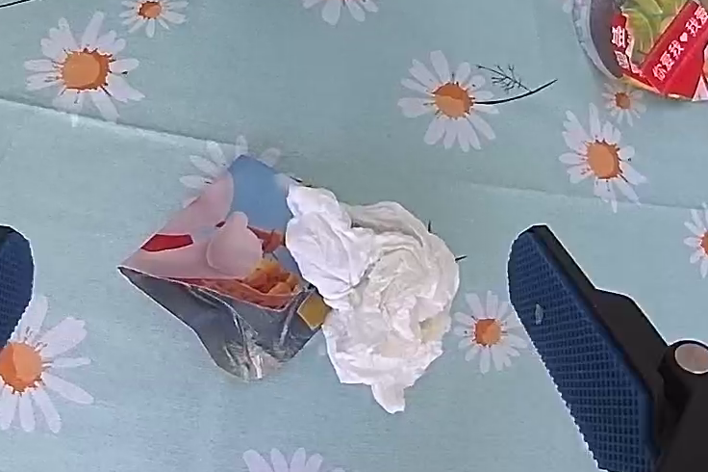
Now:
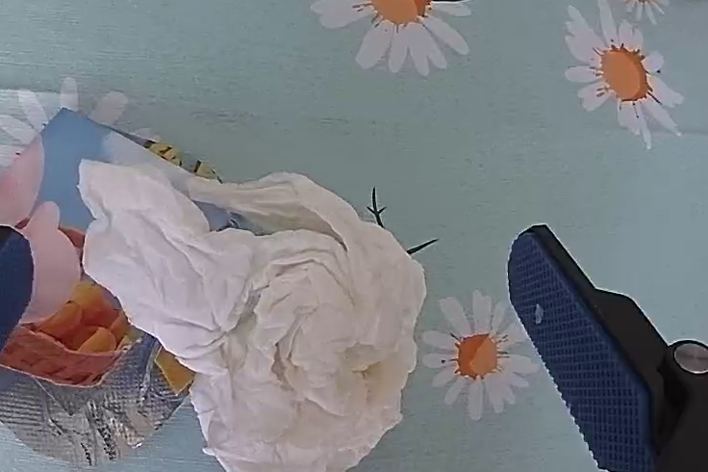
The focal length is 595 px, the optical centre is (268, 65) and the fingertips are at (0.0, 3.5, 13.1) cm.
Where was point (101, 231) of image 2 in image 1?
[296, 223]
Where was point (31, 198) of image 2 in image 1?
[225, 210]
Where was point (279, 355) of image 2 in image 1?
[383, 298]
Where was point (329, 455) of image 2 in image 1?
[399, 369]
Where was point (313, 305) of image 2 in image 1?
[402, 272]
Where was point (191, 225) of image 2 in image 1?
[344, 223]
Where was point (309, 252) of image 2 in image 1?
[402, 244]
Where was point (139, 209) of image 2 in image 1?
[319, 212]
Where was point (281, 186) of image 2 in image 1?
[385, 208]
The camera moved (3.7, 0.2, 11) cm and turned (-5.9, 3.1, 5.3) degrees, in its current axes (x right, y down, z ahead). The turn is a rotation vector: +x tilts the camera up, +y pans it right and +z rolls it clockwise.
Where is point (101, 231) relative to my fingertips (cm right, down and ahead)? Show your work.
Match in image 1: (296, 223)
Lens distortion: small
With the camera's turn undone = (296, 223) rotated by (5.9, -3.1, -5.3) degrees = (275, 157)
Shift in x = 275 − 101 = 174 px
Pixels from centre = 275 − 268 = 7 px
Depth = (focal length × move right − pixels from centre × move ahead) / shift = (595 × 3.7 − 7 × 11) / 174 = (2201.5 − 77) / 174 = 2124.5 / 174 = 12.2 cm
Right of the camera ≈ -3.6 cm
Down from the camera ≈ 3.6 cm
Offset = (right, down, depth) − fingertips = (-3.6, 3.6, 12.2) − (0.0, 3.5, 13.1) = (-3.6, 0.1, -0.9) cm
Between the fingers? maybe
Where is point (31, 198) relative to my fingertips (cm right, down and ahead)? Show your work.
Match in image 1: (225, 210)
Lens distortion: too large to triangulate
Estimated depth ≈ 15.0 cm
Right of the camera ≈ -6.5 cm
Down from the camera ≈ 3.6 cm
Offset = (right, down, depth) − fingertips = (-6.5, 3.6, 15.0) − (0.0, 3.5, 13.1) = (-6.5, 0.1, 1.9) cm
Between the fingers? no
